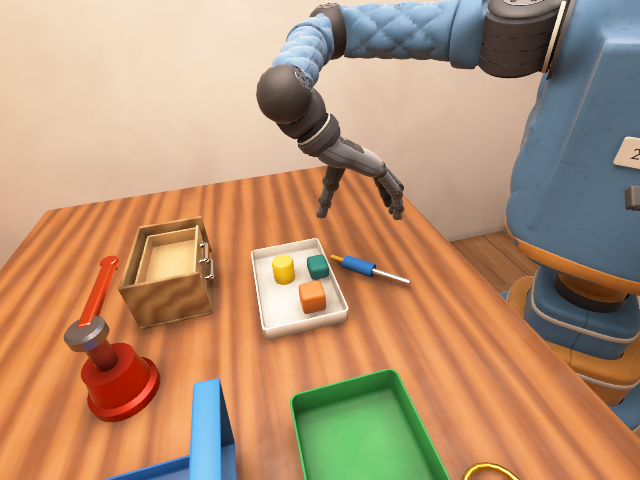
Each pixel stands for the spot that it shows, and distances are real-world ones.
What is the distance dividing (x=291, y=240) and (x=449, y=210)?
1.348 m

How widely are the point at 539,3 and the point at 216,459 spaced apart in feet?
2.126

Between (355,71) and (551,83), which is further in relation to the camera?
(355,71)

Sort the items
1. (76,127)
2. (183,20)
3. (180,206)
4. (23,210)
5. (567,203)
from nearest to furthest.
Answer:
(567,203)
(180,206)
(183,20)
(76,127)
(23,210)

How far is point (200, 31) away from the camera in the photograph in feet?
3.731

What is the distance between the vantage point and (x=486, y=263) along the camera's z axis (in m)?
1.824

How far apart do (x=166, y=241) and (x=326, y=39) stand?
1.552ft

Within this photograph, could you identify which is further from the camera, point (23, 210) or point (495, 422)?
point (23, 210)

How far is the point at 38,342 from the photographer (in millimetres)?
567

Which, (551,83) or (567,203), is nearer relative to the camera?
(551,83)

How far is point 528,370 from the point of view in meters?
0.477

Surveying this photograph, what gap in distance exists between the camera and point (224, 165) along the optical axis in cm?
141.0

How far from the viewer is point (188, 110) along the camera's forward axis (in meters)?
1.262

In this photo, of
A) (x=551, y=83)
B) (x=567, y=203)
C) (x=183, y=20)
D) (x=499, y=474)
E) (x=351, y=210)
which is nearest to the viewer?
(x=499, y=474)

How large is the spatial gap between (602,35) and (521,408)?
489 millimetres

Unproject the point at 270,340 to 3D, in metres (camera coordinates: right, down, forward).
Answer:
(-0.078, 0.159, 0.543)

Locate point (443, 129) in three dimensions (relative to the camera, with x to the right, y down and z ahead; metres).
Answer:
(0.565, -0.506, 1.570)

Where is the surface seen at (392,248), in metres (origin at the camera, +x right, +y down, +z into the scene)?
(0.151, 0.018, 0.715)

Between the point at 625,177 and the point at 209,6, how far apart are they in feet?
3.948

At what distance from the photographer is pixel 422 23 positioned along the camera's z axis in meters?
0.550

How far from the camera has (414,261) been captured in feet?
2.223

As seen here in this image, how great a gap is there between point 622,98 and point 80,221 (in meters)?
1.102

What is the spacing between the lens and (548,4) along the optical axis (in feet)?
1.509
